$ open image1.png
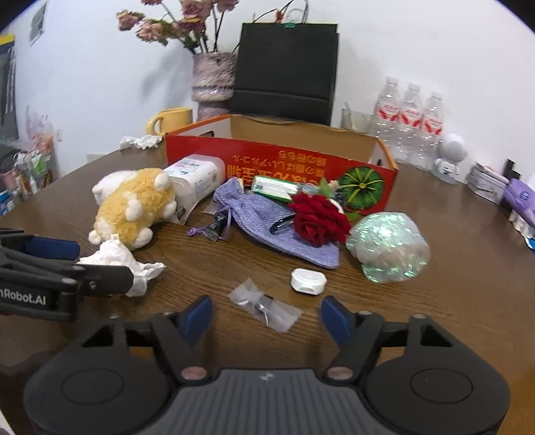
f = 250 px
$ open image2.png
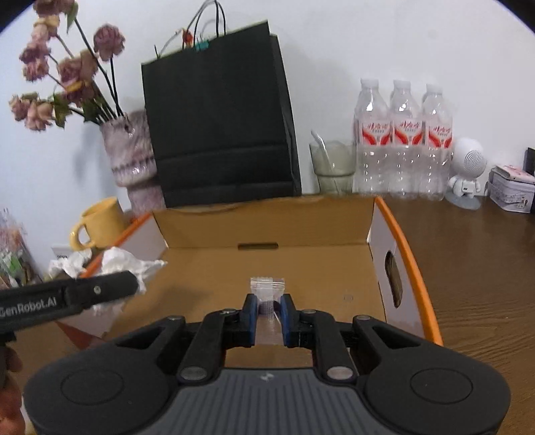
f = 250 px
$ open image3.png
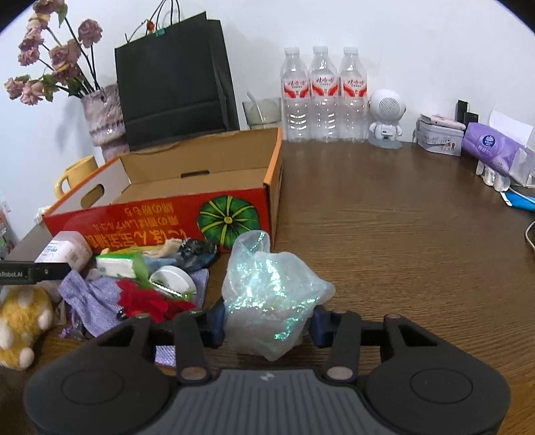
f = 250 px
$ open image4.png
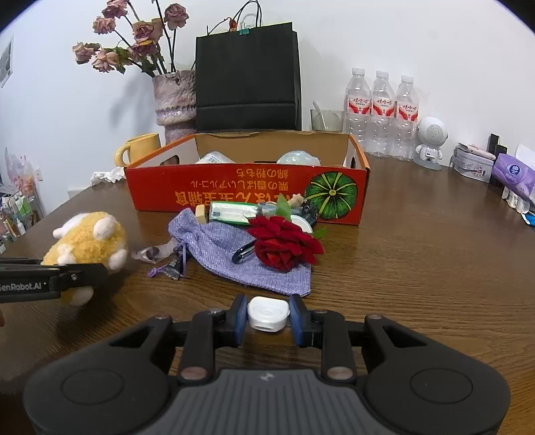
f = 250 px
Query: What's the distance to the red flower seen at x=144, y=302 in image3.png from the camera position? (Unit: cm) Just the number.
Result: 14.5
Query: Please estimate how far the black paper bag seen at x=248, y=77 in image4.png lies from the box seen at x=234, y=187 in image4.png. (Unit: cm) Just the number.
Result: 37.0
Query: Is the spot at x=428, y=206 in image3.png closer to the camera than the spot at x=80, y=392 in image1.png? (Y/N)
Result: N
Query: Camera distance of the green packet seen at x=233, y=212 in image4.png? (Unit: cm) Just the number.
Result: 23.7
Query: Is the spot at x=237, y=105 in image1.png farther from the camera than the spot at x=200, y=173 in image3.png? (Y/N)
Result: Y
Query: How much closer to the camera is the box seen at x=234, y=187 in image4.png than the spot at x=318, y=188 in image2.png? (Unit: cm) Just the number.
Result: 20.6
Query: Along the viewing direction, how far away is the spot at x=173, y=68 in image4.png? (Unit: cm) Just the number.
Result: 49.8
